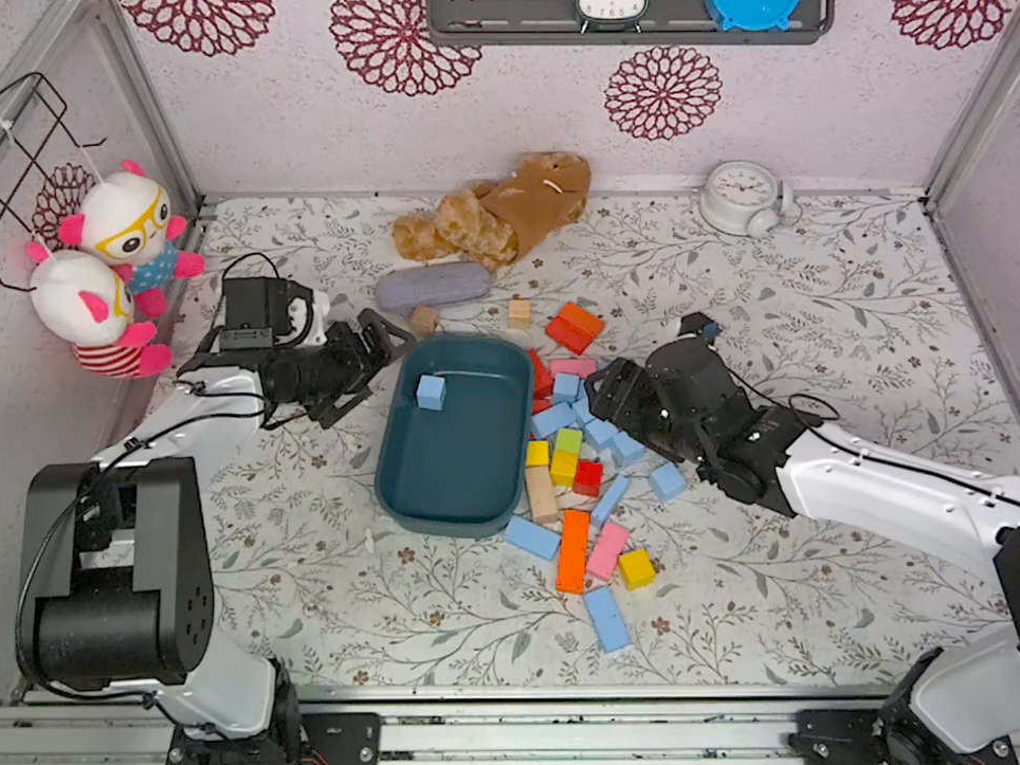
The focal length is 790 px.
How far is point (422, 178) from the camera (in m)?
1.260
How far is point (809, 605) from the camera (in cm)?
85.2
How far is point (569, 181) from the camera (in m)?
1.164
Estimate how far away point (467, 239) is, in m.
1.023
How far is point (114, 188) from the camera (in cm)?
94.7
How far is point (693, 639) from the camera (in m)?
0.826
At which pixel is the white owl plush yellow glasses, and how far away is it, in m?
(127, 219), 0.954 m
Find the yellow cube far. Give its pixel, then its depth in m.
(638, 571), 0.856 m
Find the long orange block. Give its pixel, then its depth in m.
(576, 544), 0.880 m
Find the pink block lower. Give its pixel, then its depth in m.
(614, 539), 0.889 m
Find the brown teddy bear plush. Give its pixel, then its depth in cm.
(497, 220), 107.8 cm
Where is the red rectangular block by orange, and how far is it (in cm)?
(572, 328), 107.4 cm
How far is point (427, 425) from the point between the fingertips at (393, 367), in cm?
10.6
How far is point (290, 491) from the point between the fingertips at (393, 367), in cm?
19.3
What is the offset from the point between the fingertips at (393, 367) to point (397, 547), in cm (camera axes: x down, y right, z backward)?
20.0, 1.0, 3.2
